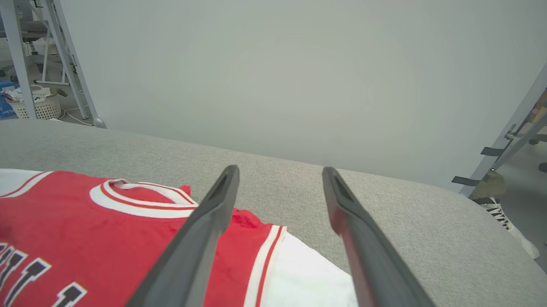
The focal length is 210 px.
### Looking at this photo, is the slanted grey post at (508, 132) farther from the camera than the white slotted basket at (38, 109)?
no

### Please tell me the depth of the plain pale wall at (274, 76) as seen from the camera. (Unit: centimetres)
52.0 centimetres

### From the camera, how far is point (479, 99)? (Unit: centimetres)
44.3 centimetres

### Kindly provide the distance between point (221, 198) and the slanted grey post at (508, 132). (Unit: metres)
0.680 metres

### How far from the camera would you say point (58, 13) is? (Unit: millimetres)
564 millimetres

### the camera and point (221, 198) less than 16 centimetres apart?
yes

